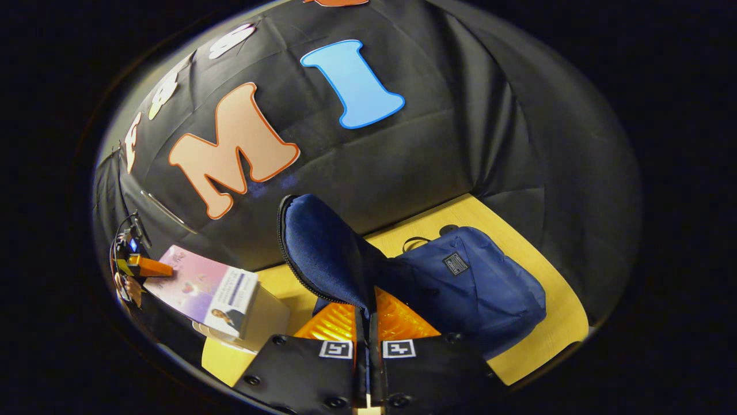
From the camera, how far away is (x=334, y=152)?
1.248ft

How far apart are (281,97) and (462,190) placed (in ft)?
1.819

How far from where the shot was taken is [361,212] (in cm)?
48.9

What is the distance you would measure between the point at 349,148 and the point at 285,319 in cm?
51.9

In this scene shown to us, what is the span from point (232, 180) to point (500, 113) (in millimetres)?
748

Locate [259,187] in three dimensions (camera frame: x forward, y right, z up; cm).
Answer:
(40.1, -27.2, 7.3)

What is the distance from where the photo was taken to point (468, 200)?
488mm

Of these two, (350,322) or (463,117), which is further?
(463,117)

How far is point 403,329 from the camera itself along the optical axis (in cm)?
7.9

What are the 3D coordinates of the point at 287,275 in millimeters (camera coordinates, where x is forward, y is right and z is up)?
(565, -284, -251)

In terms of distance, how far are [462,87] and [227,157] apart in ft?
2.071

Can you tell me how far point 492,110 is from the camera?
0.337 metres

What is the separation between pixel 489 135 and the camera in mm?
382

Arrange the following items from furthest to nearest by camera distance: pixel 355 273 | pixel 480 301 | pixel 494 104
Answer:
pixel 494 104 → pixel 480 301 → pixel 355 273

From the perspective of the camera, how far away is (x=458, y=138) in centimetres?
40.1

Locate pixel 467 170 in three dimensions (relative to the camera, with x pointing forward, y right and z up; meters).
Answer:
(0.459, 0.282, 0.135)

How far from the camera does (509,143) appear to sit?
37.4 cm

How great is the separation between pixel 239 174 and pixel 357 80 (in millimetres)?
375

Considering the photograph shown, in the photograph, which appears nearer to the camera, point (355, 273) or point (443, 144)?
point (355, 273)

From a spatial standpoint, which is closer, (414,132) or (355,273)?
(355,273)

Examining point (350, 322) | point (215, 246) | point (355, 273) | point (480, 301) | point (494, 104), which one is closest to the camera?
point (350, 322)

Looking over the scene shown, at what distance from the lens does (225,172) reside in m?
0.364

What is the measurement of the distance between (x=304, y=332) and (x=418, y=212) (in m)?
0.492
